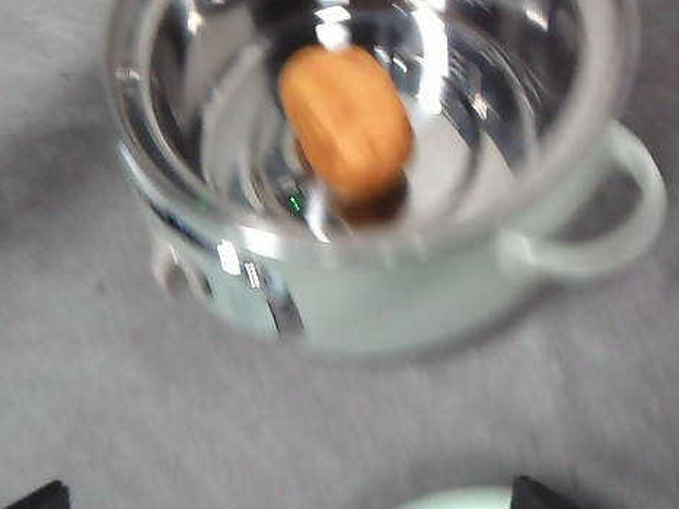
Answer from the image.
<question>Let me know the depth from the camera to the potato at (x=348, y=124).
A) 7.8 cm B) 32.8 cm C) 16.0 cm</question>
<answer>B) 32.8 cm</answer>
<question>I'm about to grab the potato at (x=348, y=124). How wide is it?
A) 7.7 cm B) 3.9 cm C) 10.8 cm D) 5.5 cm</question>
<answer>D) 5.5 cm</answer>
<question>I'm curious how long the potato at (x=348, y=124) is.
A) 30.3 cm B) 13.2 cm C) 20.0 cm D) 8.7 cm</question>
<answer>D) 8.7 cm</answer>
